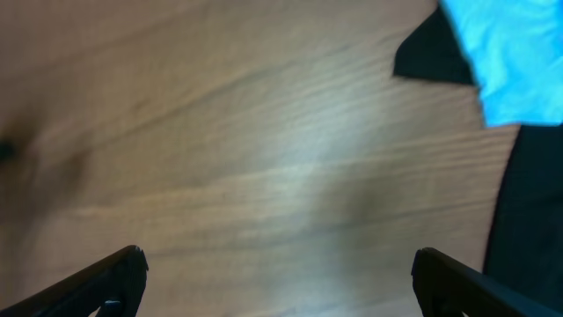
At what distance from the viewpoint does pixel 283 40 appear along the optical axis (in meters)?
0.33

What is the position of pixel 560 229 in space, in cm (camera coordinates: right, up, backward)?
(26.6, -6.8, -26.8)

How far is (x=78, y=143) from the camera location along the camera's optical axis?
39.0 centimetres

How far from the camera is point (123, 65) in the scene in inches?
14.69

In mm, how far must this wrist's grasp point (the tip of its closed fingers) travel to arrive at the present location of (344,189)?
234

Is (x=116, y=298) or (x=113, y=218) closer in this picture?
(x=116, y=298)

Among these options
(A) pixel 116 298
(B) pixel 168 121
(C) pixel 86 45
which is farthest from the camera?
(C) pixel 86 45

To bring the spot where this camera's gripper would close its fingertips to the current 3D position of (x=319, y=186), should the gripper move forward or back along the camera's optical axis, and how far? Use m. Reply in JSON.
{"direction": "forward", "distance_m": 0.228}

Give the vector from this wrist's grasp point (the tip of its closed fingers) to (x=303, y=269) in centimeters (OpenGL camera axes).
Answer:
(2.8, -9.5, -23.3)

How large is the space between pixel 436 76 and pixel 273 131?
7.14 inches

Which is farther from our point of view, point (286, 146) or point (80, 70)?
point (80, 70)

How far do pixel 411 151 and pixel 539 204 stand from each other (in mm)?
125

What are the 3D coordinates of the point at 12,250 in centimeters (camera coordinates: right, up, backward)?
(-39.2, -13.7, -41.7)

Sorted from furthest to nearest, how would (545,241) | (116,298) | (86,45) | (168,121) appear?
(86,45), (168,121), (545,241), (116,298)

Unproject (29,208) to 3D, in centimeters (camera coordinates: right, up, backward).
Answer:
(-36.2, -7.4, -41.0)

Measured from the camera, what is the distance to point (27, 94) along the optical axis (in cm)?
40.6

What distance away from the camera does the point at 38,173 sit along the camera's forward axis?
40.5cm

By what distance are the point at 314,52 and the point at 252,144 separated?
12.6 centimetres

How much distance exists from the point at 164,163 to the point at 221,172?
0.258 ft

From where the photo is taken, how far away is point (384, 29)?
0.30 m

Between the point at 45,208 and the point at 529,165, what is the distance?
594 millimetres

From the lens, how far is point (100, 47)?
38.0cm

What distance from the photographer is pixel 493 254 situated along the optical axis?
28.1cm

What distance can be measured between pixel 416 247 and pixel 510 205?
0.322 ft

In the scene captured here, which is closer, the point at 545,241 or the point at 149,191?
the point at 545,241

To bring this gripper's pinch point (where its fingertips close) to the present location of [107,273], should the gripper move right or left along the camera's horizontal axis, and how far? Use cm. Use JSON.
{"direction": "left", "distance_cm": 4.5}

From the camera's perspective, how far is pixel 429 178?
29.8 cm
